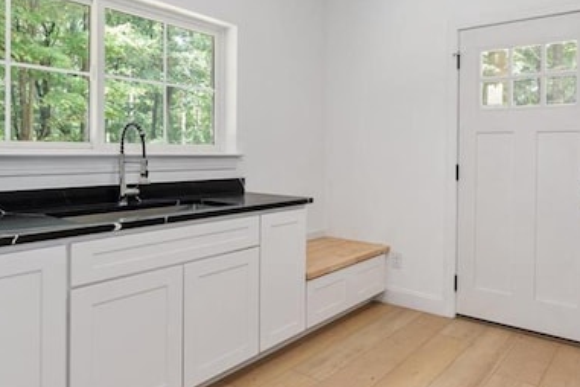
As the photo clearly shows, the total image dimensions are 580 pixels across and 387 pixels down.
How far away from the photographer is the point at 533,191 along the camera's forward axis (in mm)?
2624

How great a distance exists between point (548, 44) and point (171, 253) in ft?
8.04

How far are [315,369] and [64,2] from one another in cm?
231

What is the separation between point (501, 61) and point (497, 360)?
185cm

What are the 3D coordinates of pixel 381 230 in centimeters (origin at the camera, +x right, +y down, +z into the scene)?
(72, 29, 342)

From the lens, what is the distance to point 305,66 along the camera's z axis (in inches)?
138

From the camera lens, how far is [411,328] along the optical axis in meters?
2.94

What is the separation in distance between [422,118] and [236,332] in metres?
1.90

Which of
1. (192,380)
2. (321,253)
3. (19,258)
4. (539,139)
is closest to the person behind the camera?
(19,258)

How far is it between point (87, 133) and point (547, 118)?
2.65 m

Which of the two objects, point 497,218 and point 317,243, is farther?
point 317,243

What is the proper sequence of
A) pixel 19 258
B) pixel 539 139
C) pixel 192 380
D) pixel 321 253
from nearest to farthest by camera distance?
pixel 19 258
pixel 192 380
pixel 539 139
pixel 321 253

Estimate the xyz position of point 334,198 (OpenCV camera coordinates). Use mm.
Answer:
(382, 39, 3696)

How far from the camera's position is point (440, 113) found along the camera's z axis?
3007 millimetres

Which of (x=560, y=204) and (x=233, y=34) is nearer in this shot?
(x=560, y=204)

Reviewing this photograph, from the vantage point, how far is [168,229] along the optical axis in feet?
6.61

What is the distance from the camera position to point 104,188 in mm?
2473

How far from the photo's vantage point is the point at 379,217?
342 centimetres

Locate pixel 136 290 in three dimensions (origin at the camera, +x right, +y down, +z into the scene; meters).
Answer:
(-0.60, 0.38, 1.92)

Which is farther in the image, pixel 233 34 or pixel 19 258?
pixel 233 34

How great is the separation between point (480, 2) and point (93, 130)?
2.49 metres

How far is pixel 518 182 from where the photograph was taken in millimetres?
2684

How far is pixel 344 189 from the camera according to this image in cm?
362
